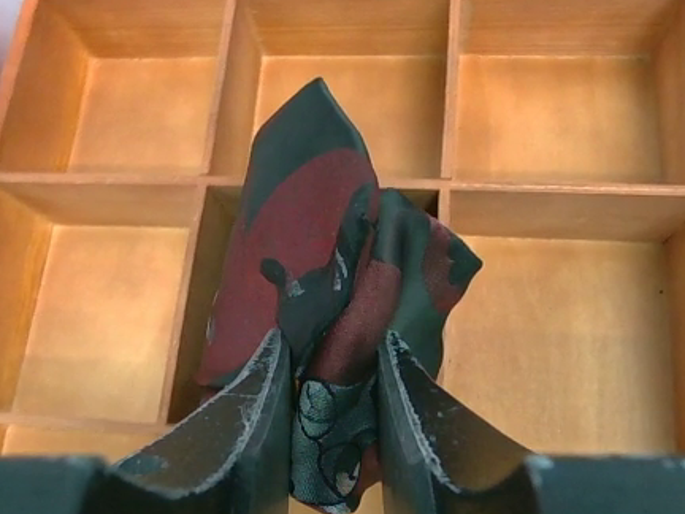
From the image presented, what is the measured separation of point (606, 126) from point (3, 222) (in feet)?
0.78

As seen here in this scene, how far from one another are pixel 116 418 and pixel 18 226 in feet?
0.28

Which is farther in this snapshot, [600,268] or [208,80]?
[208,80]

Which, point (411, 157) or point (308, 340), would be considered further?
point (411, 157)

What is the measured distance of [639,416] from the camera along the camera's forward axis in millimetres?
213

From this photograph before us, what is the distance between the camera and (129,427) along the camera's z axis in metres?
0.19

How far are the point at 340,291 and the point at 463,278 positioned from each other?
43 mm

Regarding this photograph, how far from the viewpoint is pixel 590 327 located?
0.23 metres

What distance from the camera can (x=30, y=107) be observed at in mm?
246

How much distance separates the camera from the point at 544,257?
235 mm

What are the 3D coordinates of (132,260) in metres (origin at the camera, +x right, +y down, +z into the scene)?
(-0.086, 0.002, 0.256)

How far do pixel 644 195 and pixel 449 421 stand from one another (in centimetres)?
13.7

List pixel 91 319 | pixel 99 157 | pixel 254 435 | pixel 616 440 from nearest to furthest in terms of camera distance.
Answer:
pixel 254 435, pixel 616 440, pixel 91 319, pixel 99 157

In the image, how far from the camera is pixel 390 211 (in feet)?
0.46

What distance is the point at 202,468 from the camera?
0.238 feet

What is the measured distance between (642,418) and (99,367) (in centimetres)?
20.2

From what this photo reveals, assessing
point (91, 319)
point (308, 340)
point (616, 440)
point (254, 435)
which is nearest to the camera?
point (254, 435)

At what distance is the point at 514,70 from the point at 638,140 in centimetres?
5.8

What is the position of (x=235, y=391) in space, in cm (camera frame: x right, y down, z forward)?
(-1.8, 2.2, 10.4)

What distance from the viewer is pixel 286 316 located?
0.438 ft

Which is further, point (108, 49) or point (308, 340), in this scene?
point (108, 49)

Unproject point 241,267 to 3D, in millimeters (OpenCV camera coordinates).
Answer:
(-24, 2, 147)

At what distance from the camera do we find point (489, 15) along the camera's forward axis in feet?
0.79
